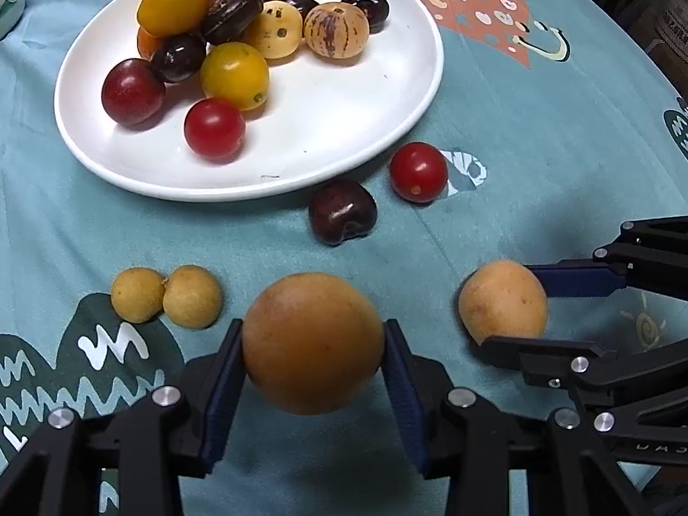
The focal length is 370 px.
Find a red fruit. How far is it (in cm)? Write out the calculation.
Location: (417, 168)
Opposite edges: (418, 142), (418, 202)
Size in pixels = 202 - 142 = 60 px
Physical size ~ 3.0 cm
Distance from the camera = focal length * physical size / size in pixels = 370 * 3.0 / 60 = 18.5 cm
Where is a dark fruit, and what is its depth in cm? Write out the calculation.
Location: (344, 212)
Opposite edges: (310, 221), (374, 200)
Size in pixels = sqrt((374 - 310)**2 + (221 - 200)**2) = 67 px
Physical size ~ 3.1 cm
Distance from the camera = focal length * physical size / size in pixels = 370 * 3.1 / 67 = 17.1 cm
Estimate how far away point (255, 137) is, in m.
0.20
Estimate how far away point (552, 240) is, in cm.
18.1
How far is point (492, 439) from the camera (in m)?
0.06
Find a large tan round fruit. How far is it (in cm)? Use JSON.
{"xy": [314, 338], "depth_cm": 9.7}
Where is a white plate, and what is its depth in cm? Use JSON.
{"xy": [327, 118], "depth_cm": 20.2}
